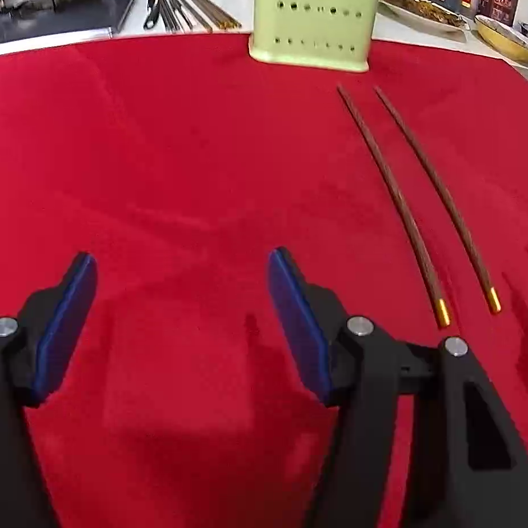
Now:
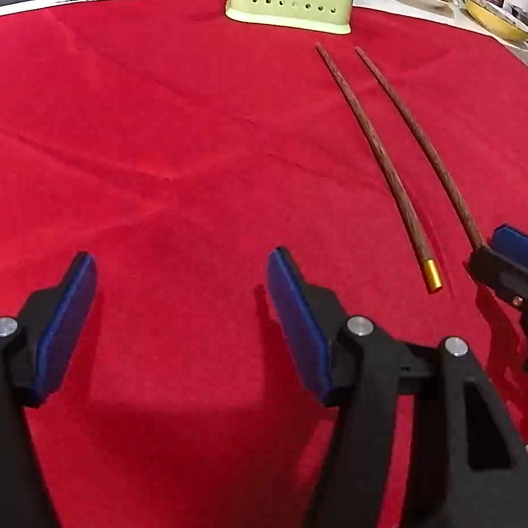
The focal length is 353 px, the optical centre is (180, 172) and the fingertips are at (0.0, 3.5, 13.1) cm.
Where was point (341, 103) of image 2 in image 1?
[362, 148]
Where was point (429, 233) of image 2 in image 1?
[441, 274]
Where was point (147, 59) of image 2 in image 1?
[173, 100]
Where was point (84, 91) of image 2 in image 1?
[111, 130]
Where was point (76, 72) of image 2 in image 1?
[102, 111]
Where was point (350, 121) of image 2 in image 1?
[371, 167]
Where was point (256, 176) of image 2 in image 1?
[284, 224]
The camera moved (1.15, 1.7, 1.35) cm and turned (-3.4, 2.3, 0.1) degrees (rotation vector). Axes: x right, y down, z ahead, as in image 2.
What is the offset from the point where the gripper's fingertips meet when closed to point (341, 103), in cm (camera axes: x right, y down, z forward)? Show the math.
Match in image 1: (362, 148)
Lens distortion: too large to triangulate
Depth by eye: about 23.7 cm
Right of the camera: about 11.8 cm
Down from the camera: about -5.1 cm
Offset = (right, down, depth) - fingertips = (11.8, -5.1, 23.7) - (0.0, 3.5, 13.1) = (11.8, -8.6, 10.6) cm
If I closed now, would that point be between the fingertips? no
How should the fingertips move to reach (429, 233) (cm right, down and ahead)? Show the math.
Match in image 1: (441, 274)
Lens distortion: too large to triangulate
Depth by eye: about 15.4 cm
Right of the camera: about 13.5 cm
Down from the camera: about 3.3 cm
Offset = (right, down, depth) - fingertips = (13.5, 3.3, 15.4) - (0.0, 3.5, 13.1) = (13.5, -0.2, 2.3) cm
If I closed now, would that point be between the fingertips? no
